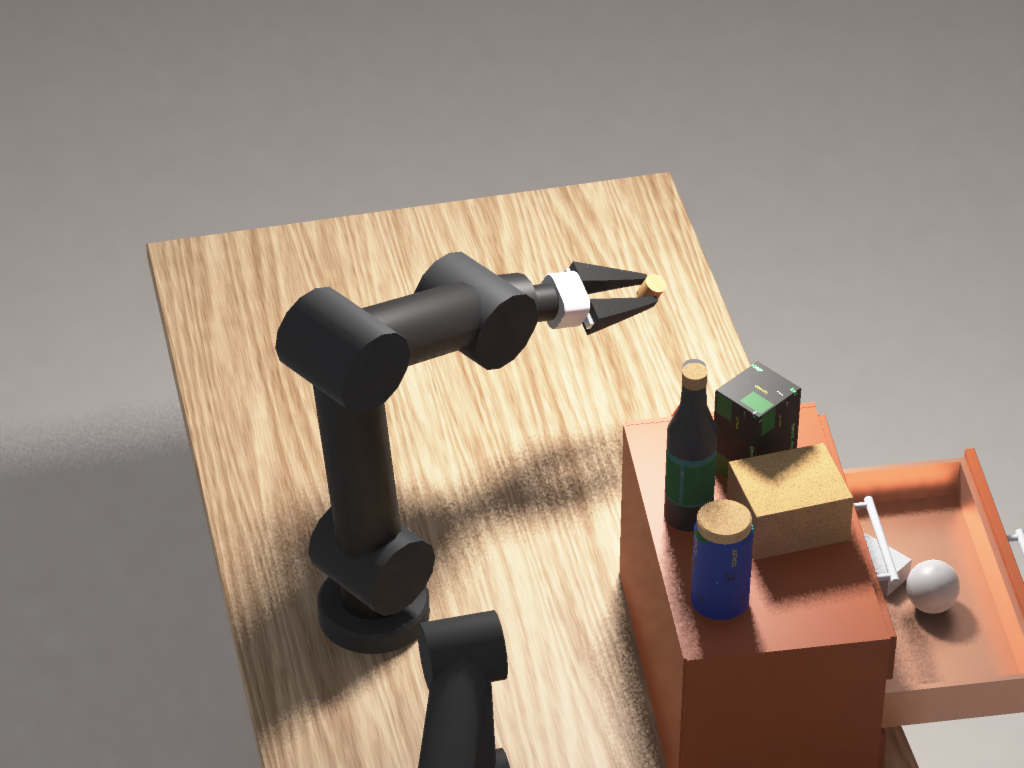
What depth would a depth sensor at the camera report for the jar at x=722, y=560? Tell me briefly. I'd say 3.95 m.
Which object has the greater depth, the bottle at x=690, y=452 or point x=915, y=455? Tell me briefly. Point x=915, y=455 is more distant.
How much distance separates the camera from the box at x=792, y=499? Tell me briefly. I'd estimate 4.07 m.
What distance is point x=815, y=211 from the camera at? Tell me briefly. Its depth is about 6.31 m.
